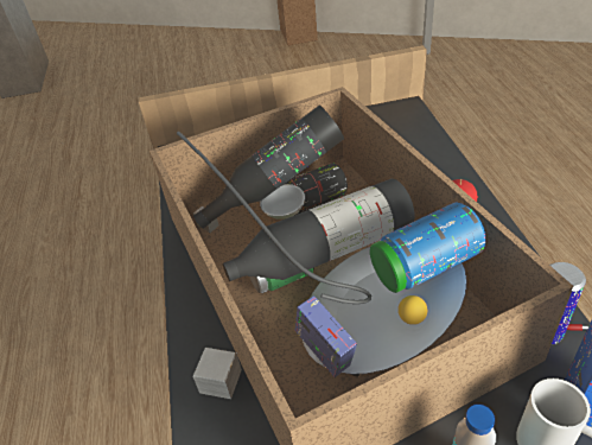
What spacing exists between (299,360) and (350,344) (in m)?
0.176

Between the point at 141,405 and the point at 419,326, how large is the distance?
4.299ft

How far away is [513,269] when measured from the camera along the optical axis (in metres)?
0.784

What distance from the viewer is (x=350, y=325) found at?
82.4 cm

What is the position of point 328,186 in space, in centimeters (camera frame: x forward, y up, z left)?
(106.3, 6.9, -6.2)

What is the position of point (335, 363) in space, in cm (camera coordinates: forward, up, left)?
(71.2, -18.2, -5.1)

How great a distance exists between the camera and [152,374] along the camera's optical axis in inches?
73.49

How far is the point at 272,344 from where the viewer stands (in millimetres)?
873

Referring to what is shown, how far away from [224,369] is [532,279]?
44.8cm

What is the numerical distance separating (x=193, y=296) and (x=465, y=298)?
46.1 cm

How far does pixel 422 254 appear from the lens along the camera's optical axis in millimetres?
733

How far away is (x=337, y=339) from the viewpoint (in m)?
0.697

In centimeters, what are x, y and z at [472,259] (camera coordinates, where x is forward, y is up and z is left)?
(87.3, -5.8, -28.1)

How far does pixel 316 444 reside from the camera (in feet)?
2.095

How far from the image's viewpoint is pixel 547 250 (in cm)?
210.1

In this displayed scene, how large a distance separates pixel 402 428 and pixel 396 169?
1.507 feet

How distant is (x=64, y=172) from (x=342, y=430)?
97.67 inches

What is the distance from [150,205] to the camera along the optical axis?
8.241 ft
